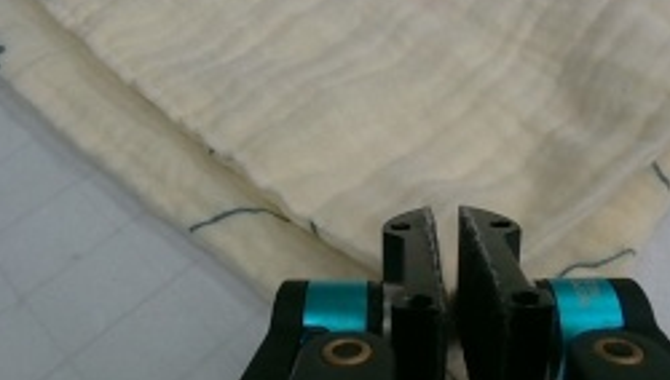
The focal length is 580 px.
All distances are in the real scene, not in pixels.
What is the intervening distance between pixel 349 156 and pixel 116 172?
0.193 feet

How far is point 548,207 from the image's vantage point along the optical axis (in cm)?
11.5

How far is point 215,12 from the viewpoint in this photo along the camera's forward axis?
176 millimetres

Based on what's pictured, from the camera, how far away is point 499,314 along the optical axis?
74 millimetres

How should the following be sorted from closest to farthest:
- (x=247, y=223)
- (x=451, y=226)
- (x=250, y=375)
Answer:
(x=250, y=375), (x=451, y=226), (x=247, y=223)

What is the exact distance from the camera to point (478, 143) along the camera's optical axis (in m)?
0.133

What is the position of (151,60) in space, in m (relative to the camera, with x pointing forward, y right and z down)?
(0.166, -0.049, -0.035)

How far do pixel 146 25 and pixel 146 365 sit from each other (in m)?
0.100

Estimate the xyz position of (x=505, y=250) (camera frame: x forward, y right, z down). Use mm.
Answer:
(84, 25, 9)

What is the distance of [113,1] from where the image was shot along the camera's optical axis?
0.590 ft

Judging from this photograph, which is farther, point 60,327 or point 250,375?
point 60,327

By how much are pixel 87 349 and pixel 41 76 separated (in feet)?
0.282

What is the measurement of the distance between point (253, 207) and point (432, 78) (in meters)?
0.056

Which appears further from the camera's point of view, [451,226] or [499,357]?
[451,226]

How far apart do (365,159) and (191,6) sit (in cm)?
8.1

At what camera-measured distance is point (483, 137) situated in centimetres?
13.4

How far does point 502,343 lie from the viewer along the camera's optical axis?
7.3 centimetres

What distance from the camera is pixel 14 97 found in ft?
0.547

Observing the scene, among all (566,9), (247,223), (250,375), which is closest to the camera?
(250,375)

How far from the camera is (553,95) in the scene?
0.140 metres

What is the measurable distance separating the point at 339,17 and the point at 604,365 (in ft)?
0.434

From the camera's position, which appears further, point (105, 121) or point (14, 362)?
point (105, 121)

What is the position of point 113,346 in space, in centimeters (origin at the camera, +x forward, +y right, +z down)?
(12.1, -4.5, 3.2)
